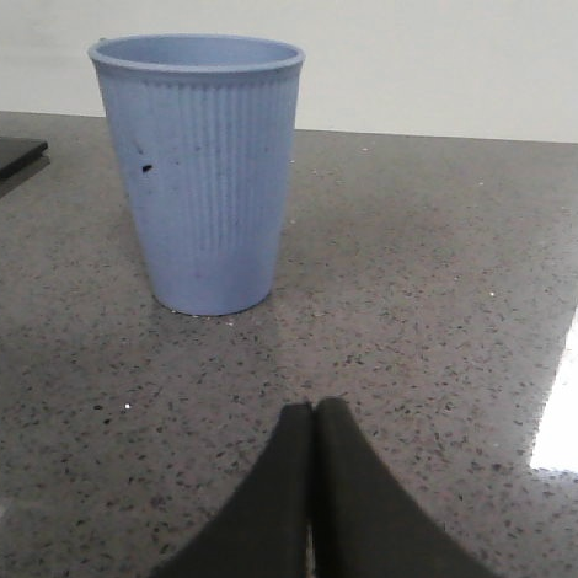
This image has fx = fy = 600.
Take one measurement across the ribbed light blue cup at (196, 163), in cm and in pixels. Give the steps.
True size: about 12.8 cm
Edge pixels: (196, 35), (196, 314)
Apparent size = 314 - 35 = 279 px
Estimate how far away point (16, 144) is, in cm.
44.7
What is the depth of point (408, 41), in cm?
51.4
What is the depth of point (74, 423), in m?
0.208
